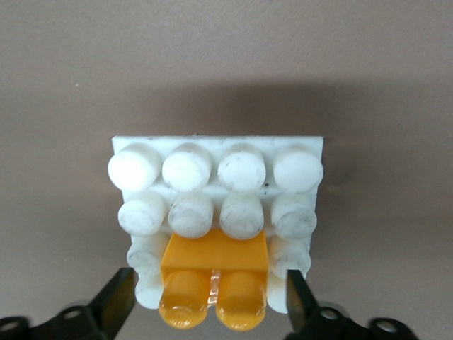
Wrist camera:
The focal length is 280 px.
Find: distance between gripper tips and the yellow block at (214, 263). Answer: About 1.5 centimeters.
